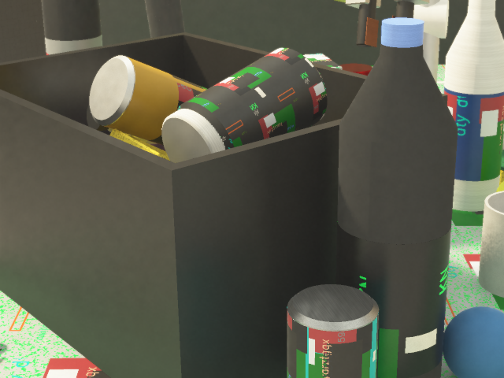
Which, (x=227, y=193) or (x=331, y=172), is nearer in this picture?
(x=227, y=193)

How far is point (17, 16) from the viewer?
11.198 ft

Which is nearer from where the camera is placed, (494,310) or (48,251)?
(494,310)

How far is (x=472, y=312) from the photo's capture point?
0.76 meters

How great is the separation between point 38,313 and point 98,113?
0.21 metres

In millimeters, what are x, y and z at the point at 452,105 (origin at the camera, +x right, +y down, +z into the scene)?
(243, -102, 1101)

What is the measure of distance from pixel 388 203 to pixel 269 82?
7.28 inches

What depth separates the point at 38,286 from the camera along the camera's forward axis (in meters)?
0.87

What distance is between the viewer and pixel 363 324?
2.072ft

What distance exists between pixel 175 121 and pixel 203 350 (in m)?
0.19

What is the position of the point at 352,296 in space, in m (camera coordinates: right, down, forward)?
(0.073, 0.079, 0.663)

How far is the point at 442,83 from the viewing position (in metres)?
1.74

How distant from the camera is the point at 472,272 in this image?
97.1 centimetres

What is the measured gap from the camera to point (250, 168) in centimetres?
68.0

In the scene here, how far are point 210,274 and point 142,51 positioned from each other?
17.50 inches

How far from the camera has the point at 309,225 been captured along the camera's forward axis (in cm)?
73.9

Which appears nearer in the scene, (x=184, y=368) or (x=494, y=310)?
(x=184, y=368)
